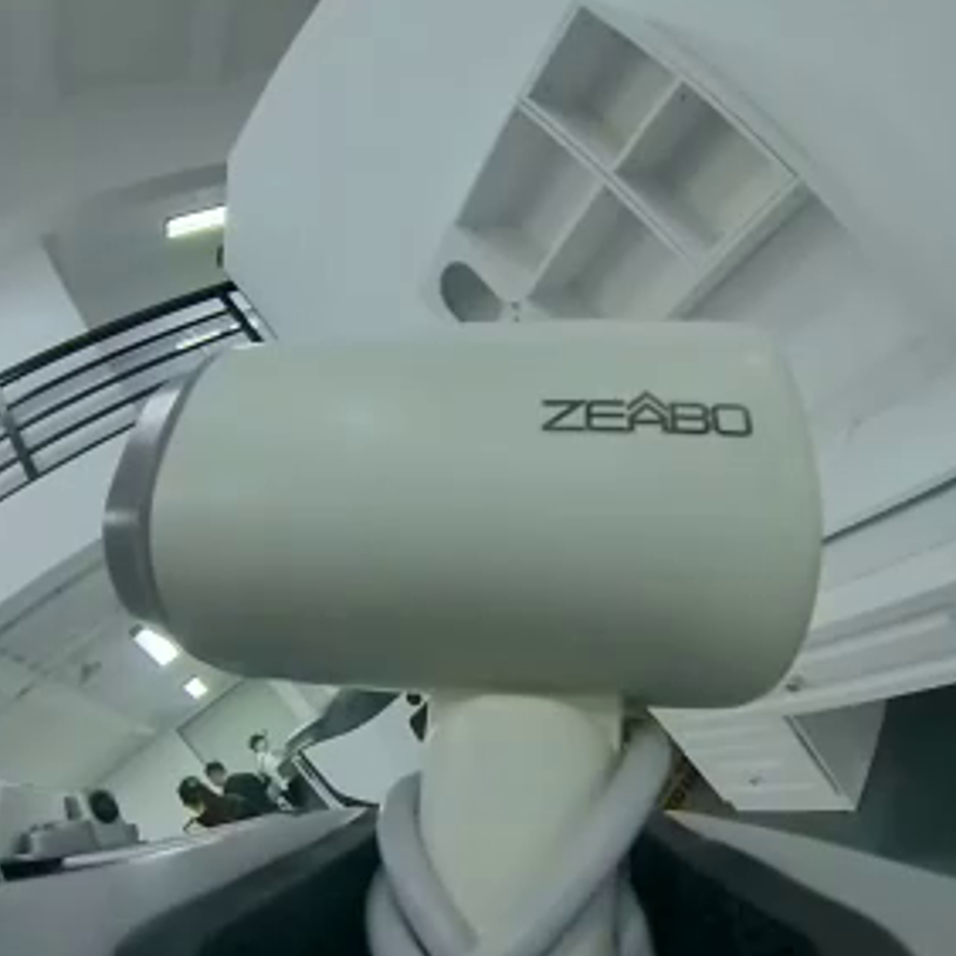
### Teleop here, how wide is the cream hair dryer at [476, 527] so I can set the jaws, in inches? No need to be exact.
3 in

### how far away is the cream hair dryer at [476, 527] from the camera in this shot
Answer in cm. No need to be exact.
8 cm

